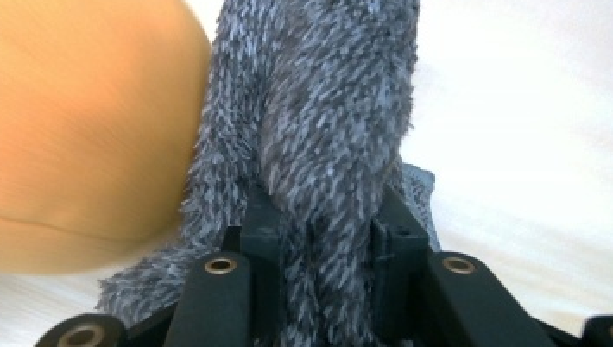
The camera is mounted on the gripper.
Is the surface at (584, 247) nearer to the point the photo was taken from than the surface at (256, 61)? No
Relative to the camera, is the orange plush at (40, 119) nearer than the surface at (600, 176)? Yes
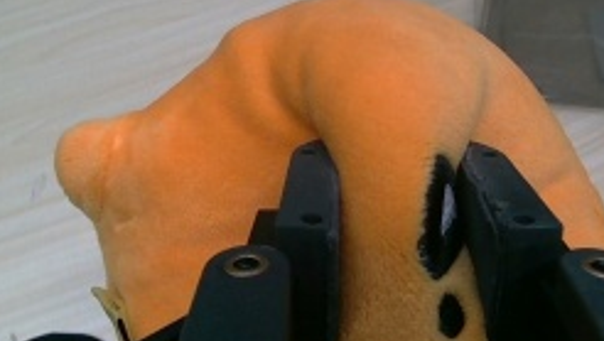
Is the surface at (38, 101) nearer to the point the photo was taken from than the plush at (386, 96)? No
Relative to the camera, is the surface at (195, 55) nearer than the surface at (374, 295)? No
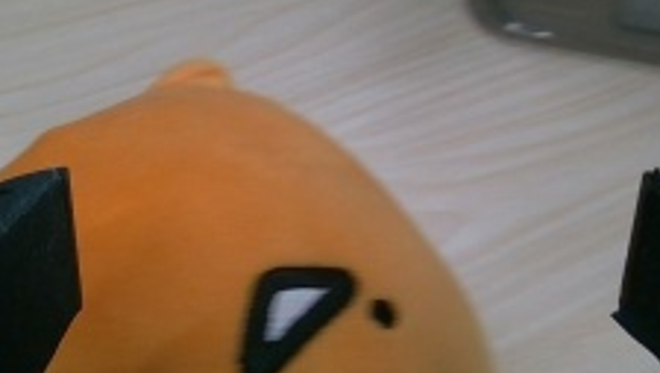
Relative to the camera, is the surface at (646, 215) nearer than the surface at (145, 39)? Yes
